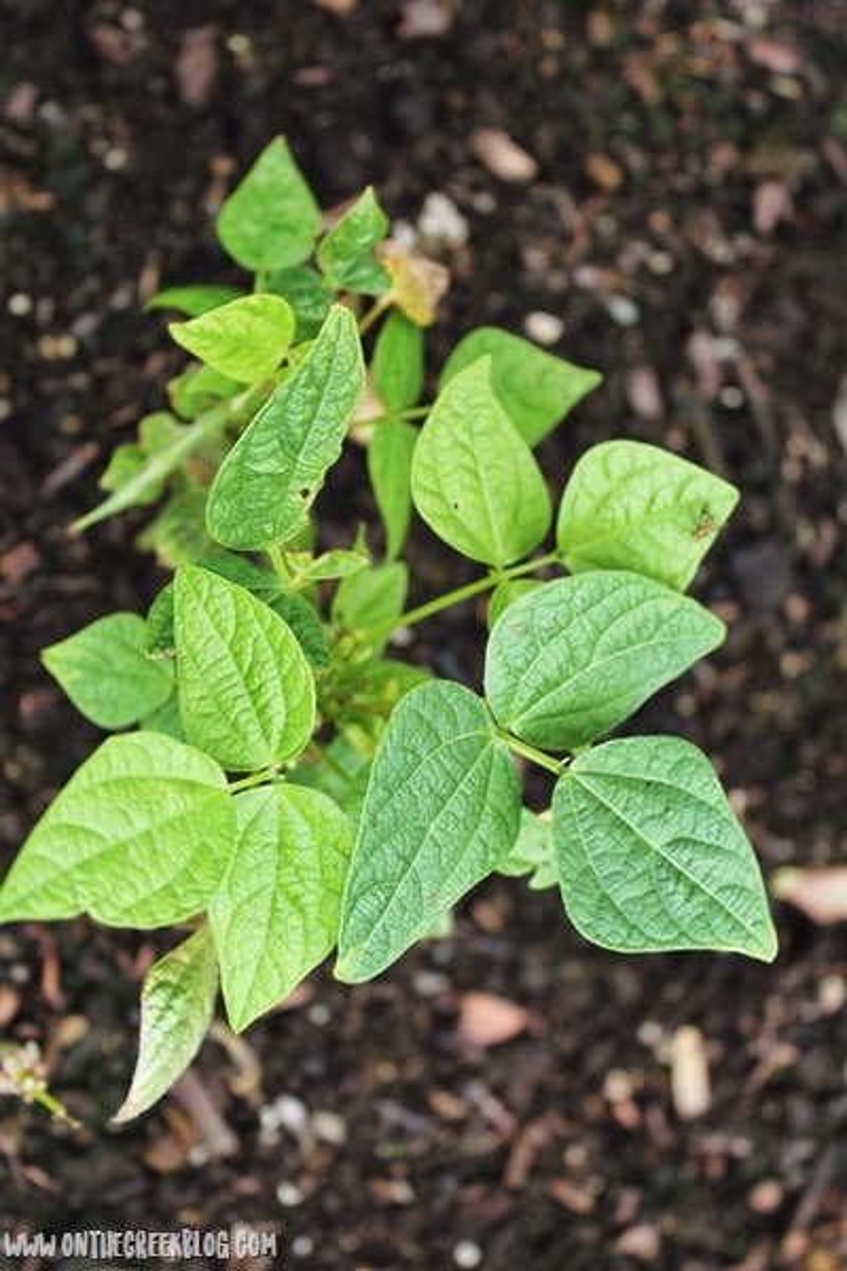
**Please tell me whether the green stem @ (462, 594) or the green leaf @ (426, 825) is farther from the camera.**
The green stem is the more distant one.

**How long is the green leaf @ (426, 825), measured along its longest visible side?**
Around 6.7 cm, longest side.

**Straight-line distance, the green stem @ (462, 594) to the green leaf @ (426, 825)?**
Close to 8.8 cm.

